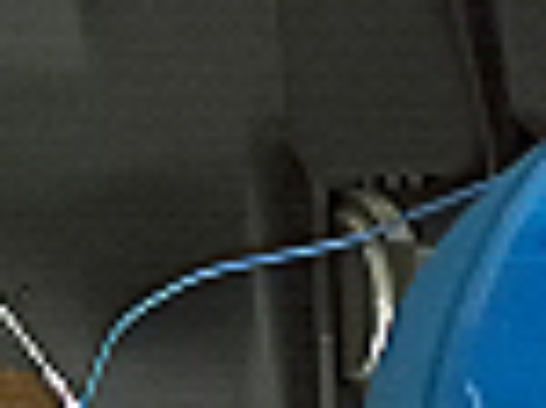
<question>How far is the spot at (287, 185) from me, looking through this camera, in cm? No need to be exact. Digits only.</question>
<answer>44</answer>
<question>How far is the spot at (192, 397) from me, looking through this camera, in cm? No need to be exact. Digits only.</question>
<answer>41</answer>
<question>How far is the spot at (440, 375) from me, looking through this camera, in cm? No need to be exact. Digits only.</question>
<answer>15</answer>
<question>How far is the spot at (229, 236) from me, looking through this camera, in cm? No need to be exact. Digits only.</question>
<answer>42</answer>
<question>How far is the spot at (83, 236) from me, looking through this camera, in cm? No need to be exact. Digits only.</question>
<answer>40</answer>
